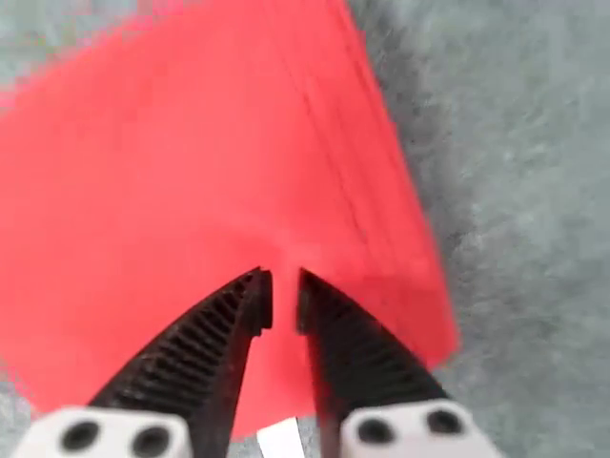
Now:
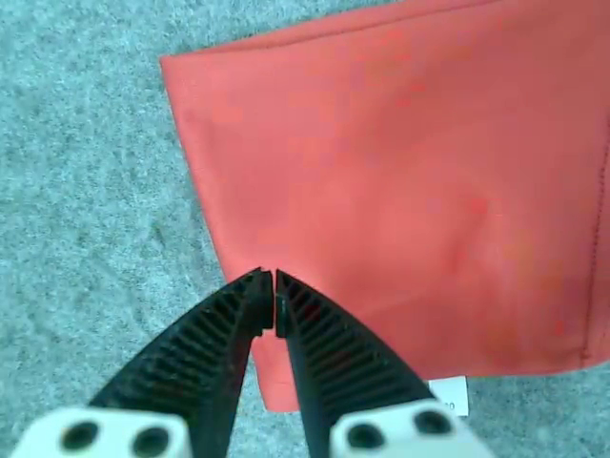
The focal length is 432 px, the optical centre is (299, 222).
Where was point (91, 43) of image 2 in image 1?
out of view
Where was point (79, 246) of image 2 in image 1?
out of view
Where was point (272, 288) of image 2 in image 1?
on the gripper
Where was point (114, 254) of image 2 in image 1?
out of view
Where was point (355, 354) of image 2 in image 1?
on the gripper
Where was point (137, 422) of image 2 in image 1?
on the gripper
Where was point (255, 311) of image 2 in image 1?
on the gripper
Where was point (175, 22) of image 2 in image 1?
out of view
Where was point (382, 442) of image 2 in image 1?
on the gripper
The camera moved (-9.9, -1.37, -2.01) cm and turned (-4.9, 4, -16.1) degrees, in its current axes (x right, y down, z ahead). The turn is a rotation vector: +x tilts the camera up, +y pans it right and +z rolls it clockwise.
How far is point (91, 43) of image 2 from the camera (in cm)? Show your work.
In image 1: out of view, so can't triangulate
Depth ≈ 17.0 cm
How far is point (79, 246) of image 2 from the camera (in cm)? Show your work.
In image 1: out of view, so can't triangulate
Depth ≈ 19.2 cm
